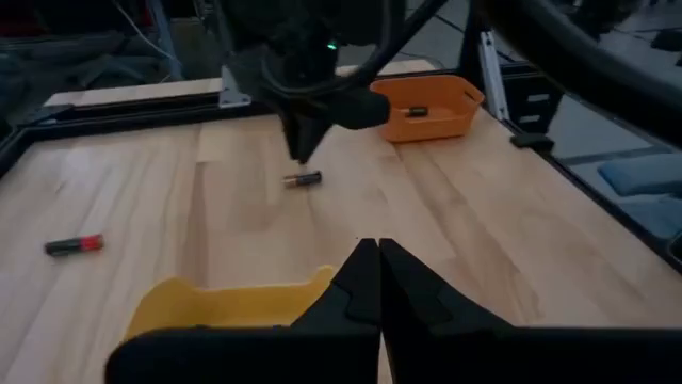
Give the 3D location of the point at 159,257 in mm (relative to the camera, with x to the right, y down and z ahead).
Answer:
(-189, 64, 352)

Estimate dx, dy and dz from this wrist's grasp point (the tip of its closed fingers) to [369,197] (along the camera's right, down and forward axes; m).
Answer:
(0.021, -0.016, 0.309)

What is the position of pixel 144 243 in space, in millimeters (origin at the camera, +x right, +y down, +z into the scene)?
(-212, 52, 366)

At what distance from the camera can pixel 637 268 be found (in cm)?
33.6

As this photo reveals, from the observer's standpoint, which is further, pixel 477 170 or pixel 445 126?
pixel 445 126

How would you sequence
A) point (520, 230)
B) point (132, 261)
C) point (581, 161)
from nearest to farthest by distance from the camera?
point (132, 261)
point (520, 230)
point (581, 161)

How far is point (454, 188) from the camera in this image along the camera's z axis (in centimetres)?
43.2

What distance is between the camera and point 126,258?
0.35m

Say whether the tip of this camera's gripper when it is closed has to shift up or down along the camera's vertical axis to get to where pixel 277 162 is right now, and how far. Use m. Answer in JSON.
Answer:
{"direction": "up", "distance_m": 0.064}

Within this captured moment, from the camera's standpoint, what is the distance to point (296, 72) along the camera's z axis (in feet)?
1.04

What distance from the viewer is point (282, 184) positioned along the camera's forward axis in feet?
1.45

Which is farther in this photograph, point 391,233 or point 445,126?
point 445,126

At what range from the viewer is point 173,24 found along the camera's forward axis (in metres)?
3.17

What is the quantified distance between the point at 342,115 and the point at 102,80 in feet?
10.20

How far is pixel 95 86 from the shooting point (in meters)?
2.63

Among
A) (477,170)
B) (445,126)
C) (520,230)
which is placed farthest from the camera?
(445,126)

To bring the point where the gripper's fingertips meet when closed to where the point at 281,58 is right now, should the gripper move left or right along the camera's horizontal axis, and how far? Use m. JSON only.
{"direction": "left", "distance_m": 0.065}

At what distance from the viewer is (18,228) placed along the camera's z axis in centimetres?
38.4

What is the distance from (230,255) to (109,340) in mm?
121

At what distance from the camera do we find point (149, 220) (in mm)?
393

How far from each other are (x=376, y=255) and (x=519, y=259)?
30.9 centimetres

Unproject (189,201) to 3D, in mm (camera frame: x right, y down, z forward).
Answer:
(-188, 7, 418)

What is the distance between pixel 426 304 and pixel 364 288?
13mm

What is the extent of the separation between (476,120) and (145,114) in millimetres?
539

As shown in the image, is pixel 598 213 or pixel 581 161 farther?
pixel 581 161

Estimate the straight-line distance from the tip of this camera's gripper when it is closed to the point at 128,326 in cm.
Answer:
21.5

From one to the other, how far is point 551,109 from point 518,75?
12.1cm
